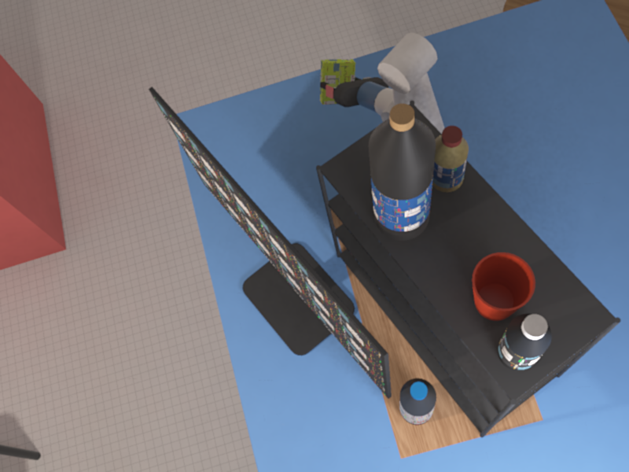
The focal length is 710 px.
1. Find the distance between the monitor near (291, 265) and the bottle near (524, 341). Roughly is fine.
roughly 43 centimeters
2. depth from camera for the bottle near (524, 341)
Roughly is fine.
roughly 93 centimeters
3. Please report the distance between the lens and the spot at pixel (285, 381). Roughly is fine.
roughly 151 centimeters
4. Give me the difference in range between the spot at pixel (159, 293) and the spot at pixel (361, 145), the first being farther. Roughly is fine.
roughly 133 centimeters
